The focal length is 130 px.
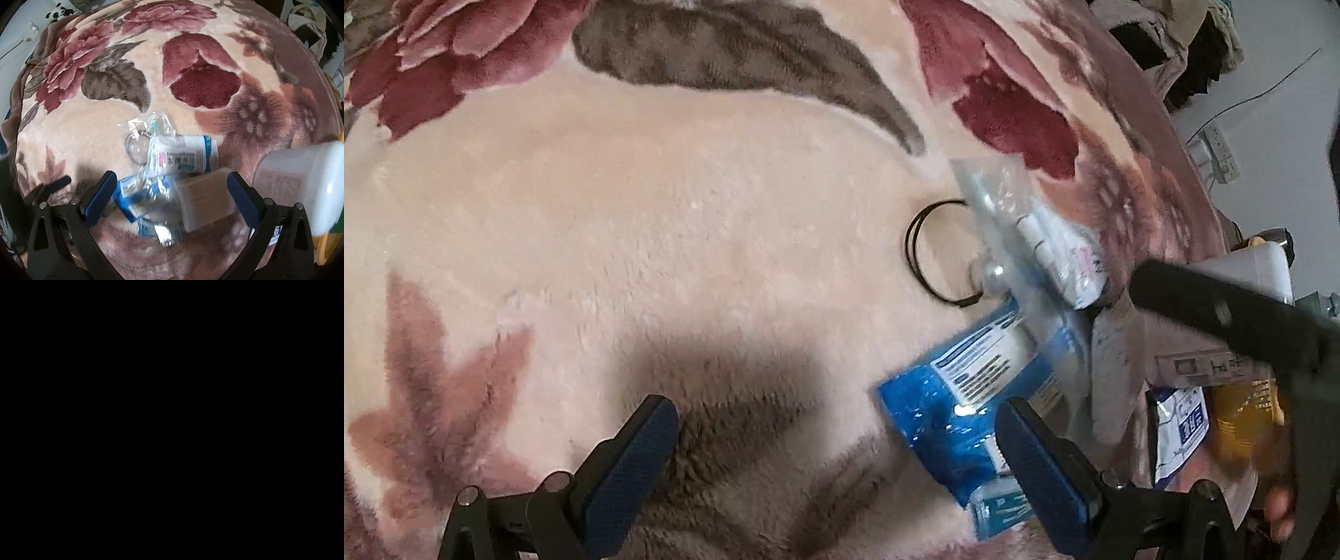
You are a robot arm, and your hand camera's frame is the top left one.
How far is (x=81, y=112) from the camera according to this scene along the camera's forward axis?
273 millimetres

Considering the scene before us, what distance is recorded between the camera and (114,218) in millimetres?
194

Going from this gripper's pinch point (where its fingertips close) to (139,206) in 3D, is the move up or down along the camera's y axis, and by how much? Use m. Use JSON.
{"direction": "down", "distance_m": 0.062}

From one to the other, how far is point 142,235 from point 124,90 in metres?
0.284

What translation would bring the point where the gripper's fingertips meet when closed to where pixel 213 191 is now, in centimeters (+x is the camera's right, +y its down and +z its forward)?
(5.2, 2.9, 1.5)

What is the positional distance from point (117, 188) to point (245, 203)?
182 millimetres

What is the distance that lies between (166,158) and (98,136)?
16.2 centimetres

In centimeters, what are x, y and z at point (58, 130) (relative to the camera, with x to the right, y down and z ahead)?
(-31.0, -2.0, 27.1)

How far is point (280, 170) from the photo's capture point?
4.47 inches

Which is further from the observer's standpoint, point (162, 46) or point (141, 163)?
point (162, 46)

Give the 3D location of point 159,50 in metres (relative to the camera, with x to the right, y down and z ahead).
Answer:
(-0.026, -0.212, 0.274)

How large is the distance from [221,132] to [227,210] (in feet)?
0.379

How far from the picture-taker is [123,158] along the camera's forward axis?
216mm

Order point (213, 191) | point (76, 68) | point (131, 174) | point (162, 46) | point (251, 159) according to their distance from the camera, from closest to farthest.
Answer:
1. point (213, 191)
2. point (251, 159)
3. point (131, 174)
4. point (162, 46)
5. point (76, 68)

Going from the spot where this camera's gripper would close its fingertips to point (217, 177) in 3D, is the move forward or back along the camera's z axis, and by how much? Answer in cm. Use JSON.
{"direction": "forward", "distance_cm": 1.9}

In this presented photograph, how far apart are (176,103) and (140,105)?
68 millimetres

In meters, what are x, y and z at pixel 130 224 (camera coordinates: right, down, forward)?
(-0.068, 0.149, 0.184)

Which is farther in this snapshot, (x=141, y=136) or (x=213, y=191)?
(x=141, y=136)

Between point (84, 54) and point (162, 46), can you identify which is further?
point (84, 54)

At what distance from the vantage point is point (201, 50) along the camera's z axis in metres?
0.257

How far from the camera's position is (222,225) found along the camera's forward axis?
0.157m

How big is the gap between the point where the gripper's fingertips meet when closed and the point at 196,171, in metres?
0.042

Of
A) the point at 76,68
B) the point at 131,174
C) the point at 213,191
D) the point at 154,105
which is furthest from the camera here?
the point at 76,68

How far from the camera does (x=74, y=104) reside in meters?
0.307

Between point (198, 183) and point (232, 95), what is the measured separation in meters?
0.164

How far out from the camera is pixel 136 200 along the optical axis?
0.554ft

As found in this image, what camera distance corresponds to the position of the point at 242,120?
0.616 feet
